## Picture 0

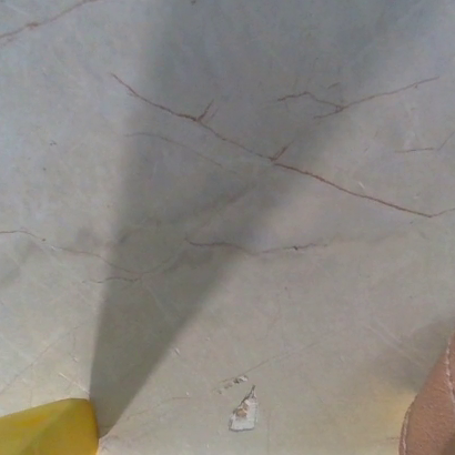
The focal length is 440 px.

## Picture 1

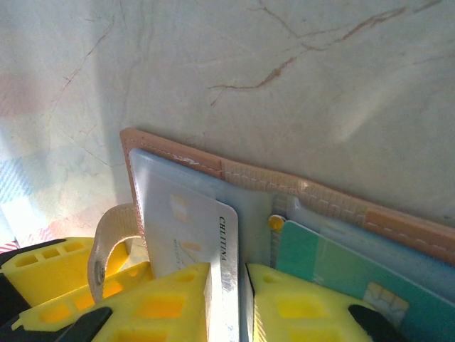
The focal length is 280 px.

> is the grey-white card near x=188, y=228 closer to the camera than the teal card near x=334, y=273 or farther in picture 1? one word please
farther
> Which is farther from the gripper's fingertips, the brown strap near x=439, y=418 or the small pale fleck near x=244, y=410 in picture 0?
brown strap
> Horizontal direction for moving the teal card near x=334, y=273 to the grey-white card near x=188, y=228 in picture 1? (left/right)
left
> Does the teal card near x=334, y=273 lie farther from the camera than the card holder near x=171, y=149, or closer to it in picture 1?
closer
